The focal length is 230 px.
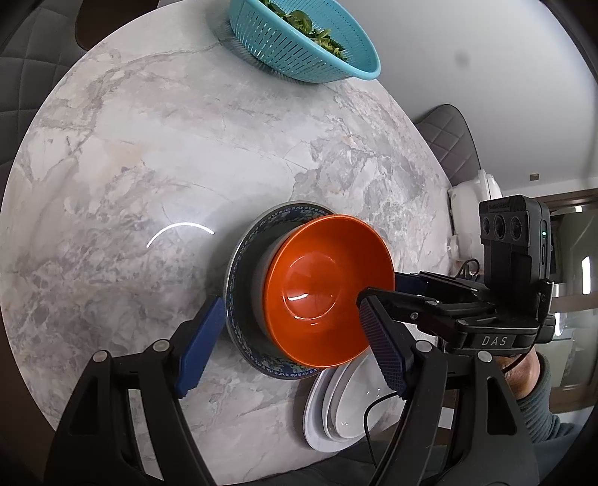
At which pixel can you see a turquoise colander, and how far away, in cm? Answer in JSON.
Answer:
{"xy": [302, 45], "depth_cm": 16.7}

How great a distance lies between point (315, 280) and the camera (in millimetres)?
205

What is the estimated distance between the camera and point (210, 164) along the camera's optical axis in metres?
0.196

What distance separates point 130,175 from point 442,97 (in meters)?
1.199

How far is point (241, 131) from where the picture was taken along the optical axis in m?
0.217

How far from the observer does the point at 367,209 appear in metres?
0.333

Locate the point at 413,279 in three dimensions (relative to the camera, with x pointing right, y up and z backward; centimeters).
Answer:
(11.2, -3.5, -19.0)

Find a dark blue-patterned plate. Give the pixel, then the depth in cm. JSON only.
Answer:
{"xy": [239, 276], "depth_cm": 16.0}

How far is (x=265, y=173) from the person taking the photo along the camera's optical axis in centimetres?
23.2

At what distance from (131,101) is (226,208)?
0.473 feet

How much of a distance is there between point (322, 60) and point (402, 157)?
1.093 feet

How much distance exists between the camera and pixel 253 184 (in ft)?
0.728

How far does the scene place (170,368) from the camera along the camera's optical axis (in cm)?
6.6

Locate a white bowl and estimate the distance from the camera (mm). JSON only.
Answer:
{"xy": [266, 269], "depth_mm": 149}

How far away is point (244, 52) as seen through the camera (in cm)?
22.4

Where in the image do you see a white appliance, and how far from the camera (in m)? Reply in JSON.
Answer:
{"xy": [475, 194], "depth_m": 0.551}

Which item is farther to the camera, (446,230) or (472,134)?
(472,134)

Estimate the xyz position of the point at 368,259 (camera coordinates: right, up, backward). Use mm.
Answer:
(69, -16, -198)

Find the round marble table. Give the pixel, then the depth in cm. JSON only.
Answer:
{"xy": [149, 168], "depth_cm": 16.2}

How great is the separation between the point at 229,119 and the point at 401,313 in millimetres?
230

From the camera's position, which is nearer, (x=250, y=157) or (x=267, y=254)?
(x=267, y=254)

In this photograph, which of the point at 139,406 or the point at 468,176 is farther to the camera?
the point at 468,176

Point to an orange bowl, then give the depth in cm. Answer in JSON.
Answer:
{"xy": [329, 288], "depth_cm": 20.9}
